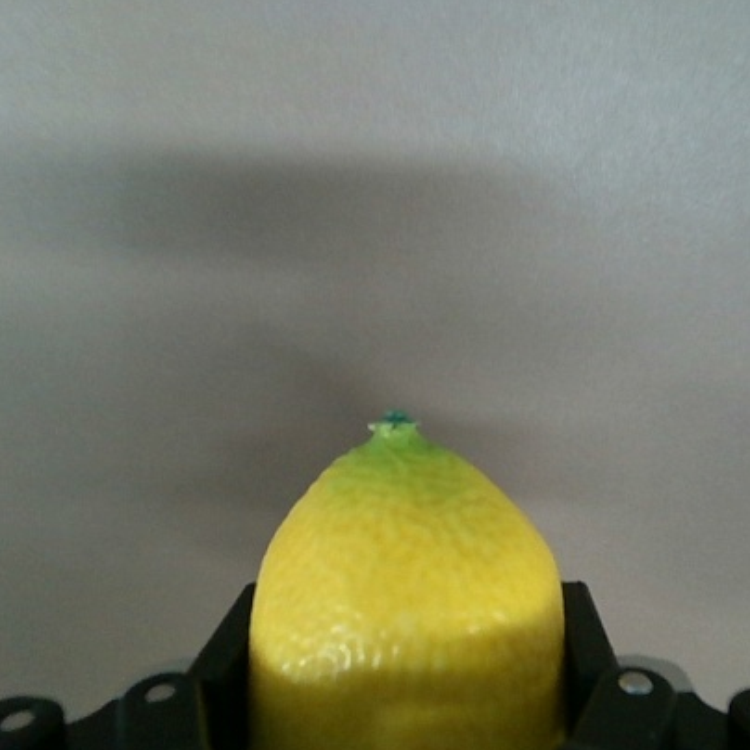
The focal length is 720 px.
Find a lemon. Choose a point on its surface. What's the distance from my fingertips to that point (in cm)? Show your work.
Where the fingertips would meet: pixel (417, 609), depth ≈ 16.4 cm
Lemon: pixel (409, 613), depth ≈ 11.5 cm
Ahead = object depth - fingertip depth = 11.5 - 16.4 = -4.9 cm
Right of the fingertips ≈ 0.2 cm
Down from the fingertips ≈ -1.7 cm
Straight-line distance = √(ahead² + right² + down²) = √((-4.9)² + 0.2² + (-1.7)²) = 5.2 cm
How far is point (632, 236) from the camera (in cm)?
23.2
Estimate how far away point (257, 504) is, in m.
0.259
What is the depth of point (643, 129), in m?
0.223
